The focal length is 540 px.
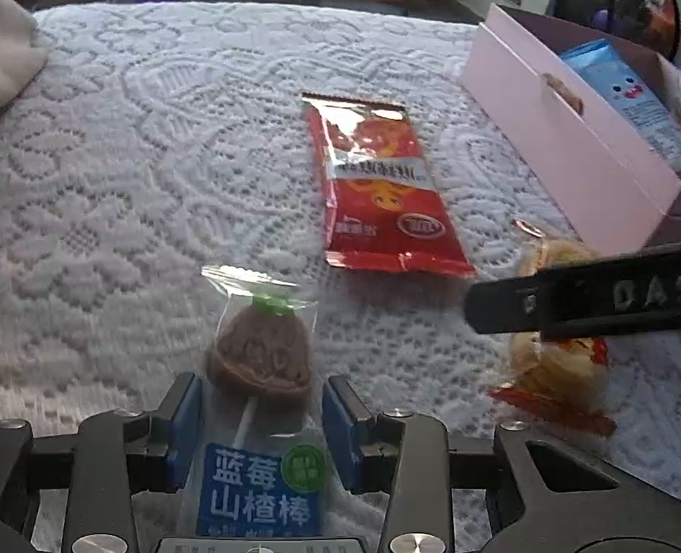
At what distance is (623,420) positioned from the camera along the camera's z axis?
7.85 inches

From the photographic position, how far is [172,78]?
0.289 meters

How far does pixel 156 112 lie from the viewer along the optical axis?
26.2 centimetres

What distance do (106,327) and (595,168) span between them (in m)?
0.244

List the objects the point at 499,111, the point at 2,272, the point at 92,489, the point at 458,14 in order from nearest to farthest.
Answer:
the point at 92,489
the point at 2,272
the point at 499,111
the point at 458,14

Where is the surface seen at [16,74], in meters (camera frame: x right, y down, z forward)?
(-0.172, -0.111, 0.239)

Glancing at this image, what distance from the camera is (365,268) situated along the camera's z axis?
8.21 inches

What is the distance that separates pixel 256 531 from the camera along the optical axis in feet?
0.403

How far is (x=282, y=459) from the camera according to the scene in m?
0.137

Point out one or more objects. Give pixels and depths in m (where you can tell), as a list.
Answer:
- white lace bedspread (126,160)
- lollipop (259,355): 0.155 m
- cracker pack (551,355): 0.182 m

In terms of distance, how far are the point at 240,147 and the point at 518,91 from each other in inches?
7.04

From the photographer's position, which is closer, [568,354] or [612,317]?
[612,317]

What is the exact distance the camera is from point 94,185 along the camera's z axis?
0.705 feet

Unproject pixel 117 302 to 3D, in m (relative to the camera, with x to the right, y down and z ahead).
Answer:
(-0.078, 0.010, 0.178)

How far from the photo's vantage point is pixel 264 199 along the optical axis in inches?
9.24

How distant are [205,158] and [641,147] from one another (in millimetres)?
212

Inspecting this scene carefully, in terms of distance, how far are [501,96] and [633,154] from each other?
0.119 meters
